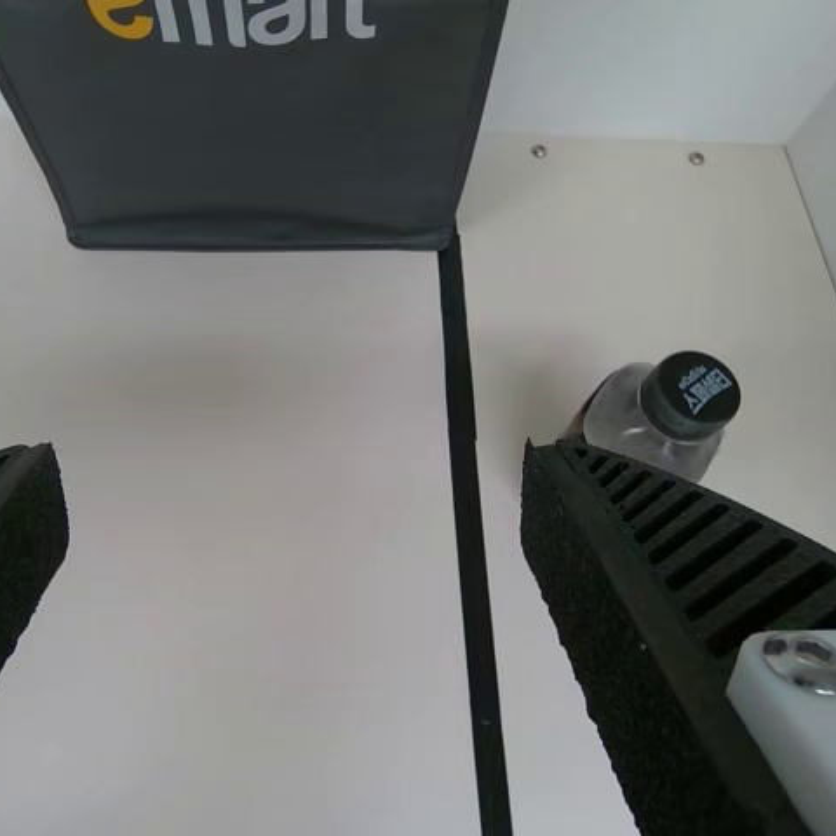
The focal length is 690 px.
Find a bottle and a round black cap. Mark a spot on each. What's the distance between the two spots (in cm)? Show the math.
Bottle: at (664, 413), depth ≈ 30.7 cm
Round black cap: at (692, 392), depth ≈ 30.7 cm
Gap in the image plane ≈ 1.6 cm
Depth gap = 30.7 - 30.7 = 0.0 cm
Straight-line distance = √(gap in the image plane² + depth gap²) = √(1.6² + 0.0²) = 1.6 cm
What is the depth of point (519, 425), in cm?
48.1
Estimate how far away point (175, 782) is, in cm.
37.9
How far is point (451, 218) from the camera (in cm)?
51.9
